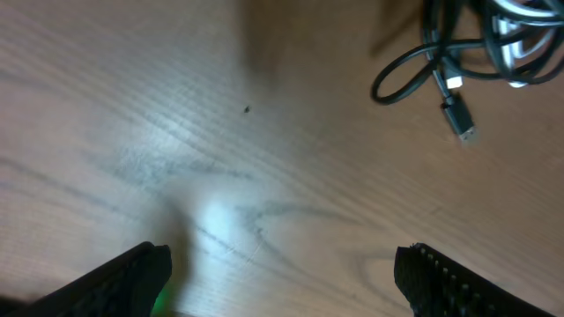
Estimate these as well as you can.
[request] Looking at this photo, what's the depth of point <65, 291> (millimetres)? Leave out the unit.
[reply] 62
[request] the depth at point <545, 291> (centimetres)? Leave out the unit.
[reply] 31.6
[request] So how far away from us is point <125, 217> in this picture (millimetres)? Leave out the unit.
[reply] 225
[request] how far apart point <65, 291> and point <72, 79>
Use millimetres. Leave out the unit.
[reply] 167
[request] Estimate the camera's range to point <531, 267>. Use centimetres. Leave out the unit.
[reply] 29.7
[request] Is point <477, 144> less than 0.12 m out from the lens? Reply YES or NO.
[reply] NO
